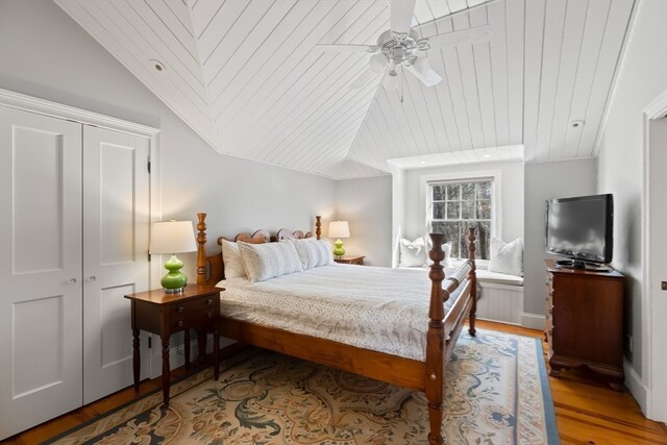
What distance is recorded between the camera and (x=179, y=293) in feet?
8.55

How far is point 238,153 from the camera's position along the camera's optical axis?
12.1 feet

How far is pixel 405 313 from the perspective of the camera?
2131 millimetres

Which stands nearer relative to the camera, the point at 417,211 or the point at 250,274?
the point at 250,274

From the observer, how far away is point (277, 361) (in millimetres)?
3131

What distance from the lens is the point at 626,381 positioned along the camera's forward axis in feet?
8.66

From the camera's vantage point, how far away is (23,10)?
209 centimetres

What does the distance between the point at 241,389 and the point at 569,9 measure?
4.01 m

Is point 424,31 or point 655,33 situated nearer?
point 655,33

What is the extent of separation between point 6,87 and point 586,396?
4.82 m

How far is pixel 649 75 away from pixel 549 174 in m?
1.99

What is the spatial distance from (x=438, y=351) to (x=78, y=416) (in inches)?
104

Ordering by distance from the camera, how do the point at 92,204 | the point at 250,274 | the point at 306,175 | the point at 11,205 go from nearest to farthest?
1. the point at 11,205
2. the point at 92,204
3. the point at 250,274
4. the point at 306,175

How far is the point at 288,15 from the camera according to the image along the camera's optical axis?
91.8 inches

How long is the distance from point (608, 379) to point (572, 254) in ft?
3.71

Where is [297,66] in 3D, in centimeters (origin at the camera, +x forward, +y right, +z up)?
(282, -33, 142)

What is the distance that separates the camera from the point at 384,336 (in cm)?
215

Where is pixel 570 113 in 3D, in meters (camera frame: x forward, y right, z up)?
(3.27, 2.50, 1.15)

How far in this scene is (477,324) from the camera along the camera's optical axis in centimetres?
430

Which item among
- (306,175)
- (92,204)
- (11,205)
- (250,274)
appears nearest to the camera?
(11,205)

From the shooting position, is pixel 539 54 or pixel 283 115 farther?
pixel 283 115

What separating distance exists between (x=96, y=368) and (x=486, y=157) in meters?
5.18

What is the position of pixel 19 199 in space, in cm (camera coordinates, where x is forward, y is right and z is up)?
(208, -211, 15)
